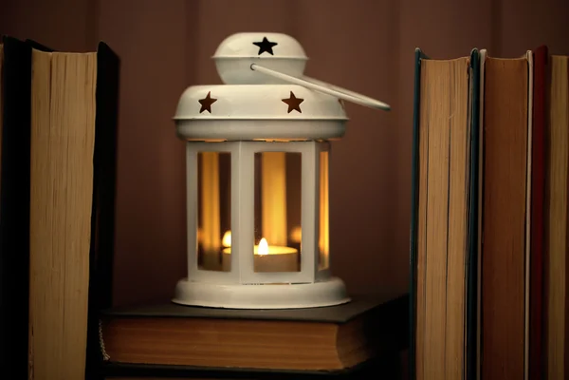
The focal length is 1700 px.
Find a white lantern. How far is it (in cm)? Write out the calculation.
Location: (260, 180)
Opposite edges: (256, 307), (266, 33)
Span in pixels = √((266 - 256)² + (307 - 33)²) = 274 px
Real span ≈ 14.4 cm
Depth = focal length × real span / span in pixels = 1700 × 14.4 / 274 = 89.3 cm
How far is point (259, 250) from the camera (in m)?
0.909
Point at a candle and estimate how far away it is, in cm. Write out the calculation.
Location: (266, 256)
Opposite edges: (224, 248), (298, 262)
Span in pixels = √((298 - 224)² + (262 - 248)²) = 75 px
Real span ≈ 4.0 cm
Depth = focal length × real span / span in pixels = 1700 × 4.0 / 75 = 90.7 cm
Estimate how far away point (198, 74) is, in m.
0.995
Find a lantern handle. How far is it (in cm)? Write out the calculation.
Location: (324, 87)
Opposite edges: (250, 66), (390, 108)
Span in pixels = √((390 - 250)² + (108 - 66)²) = 146 px
Real span ≈ 7.5 cm
Depth = focal length × real span / span in pixels = 1700 × 7.5 / 146 = 87.3 cm
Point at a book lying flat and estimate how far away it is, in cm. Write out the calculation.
Location: (254, 334)
Opposite edges: (100, 340), (402, 332)
Span in pixels = √((402 - 100)² + (340 - 332)²) = 302 px
Real span ≈ 15.1 cm
Depth = focal length × real span / span in pixels = 1700 × 15.1 / 302 = 85.0 cm
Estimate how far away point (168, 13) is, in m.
0.996
